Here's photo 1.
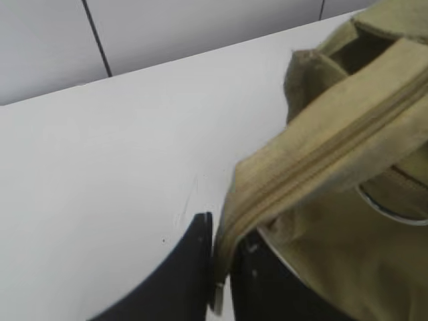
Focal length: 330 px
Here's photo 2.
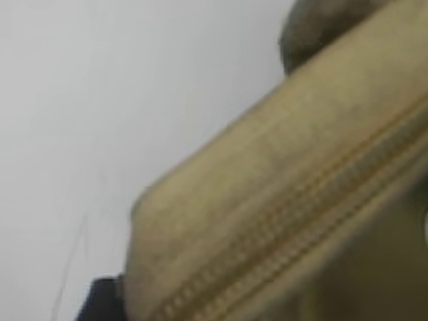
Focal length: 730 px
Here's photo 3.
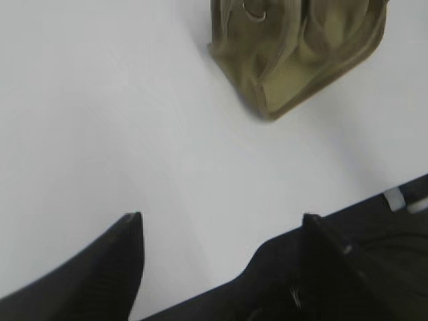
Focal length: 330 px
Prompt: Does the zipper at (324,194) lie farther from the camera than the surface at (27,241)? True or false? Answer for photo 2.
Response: False

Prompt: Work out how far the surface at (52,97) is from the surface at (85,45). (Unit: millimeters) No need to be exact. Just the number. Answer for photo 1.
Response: 77

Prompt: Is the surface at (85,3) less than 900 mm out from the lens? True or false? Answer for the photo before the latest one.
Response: True

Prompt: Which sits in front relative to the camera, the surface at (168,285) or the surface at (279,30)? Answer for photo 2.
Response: surface at (168,285)

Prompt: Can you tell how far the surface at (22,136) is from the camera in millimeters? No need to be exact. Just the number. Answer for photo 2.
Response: 351

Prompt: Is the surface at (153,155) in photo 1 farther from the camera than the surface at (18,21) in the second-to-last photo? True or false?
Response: False

